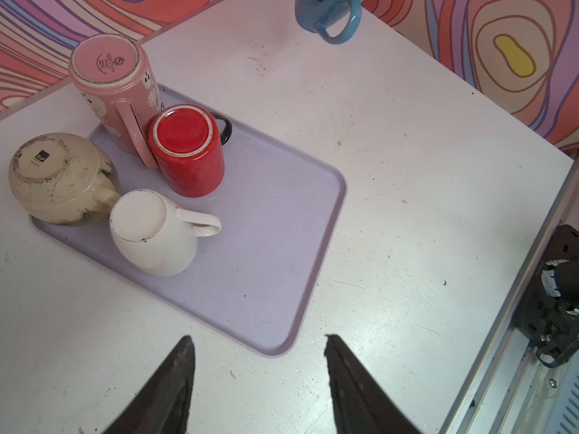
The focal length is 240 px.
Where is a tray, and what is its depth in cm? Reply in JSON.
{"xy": [245, 286], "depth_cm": 31.8}
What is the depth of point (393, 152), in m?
0.42
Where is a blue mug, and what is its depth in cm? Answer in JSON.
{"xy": [317, 14], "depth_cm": 31.3}
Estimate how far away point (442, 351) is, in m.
0.32
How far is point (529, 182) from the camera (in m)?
0.42
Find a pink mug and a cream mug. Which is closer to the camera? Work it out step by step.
Pink mug: at (110, 71), depth: about 27.4 cm
Cream mug: at (156, 231), depth: about 22.9 cm
Depths: 22.9 < 27.4
Closer to the camera: cream mug
